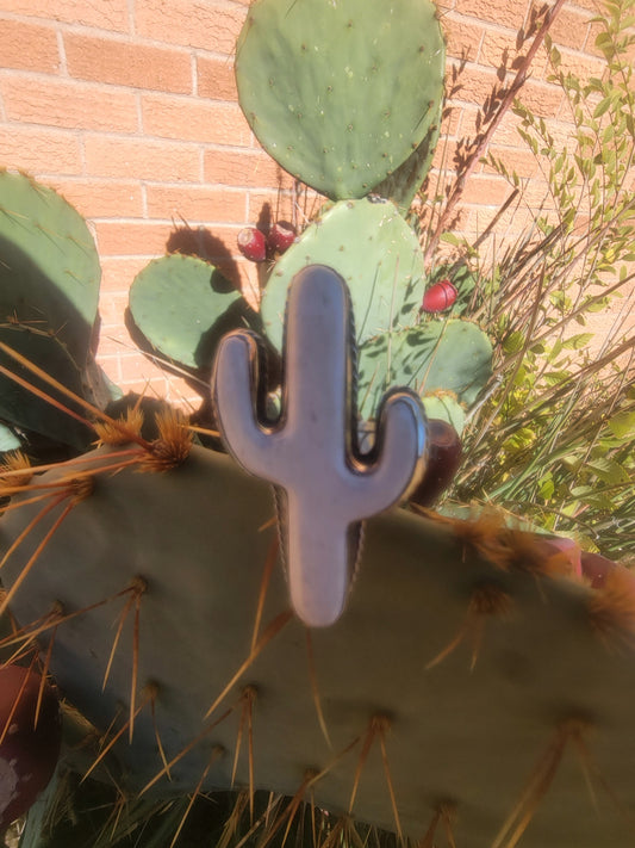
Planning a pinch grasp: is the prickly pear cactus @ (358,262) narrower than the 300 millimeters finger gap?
yes
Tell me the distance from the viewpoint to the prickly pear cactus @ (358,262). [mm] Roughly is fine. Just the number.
616
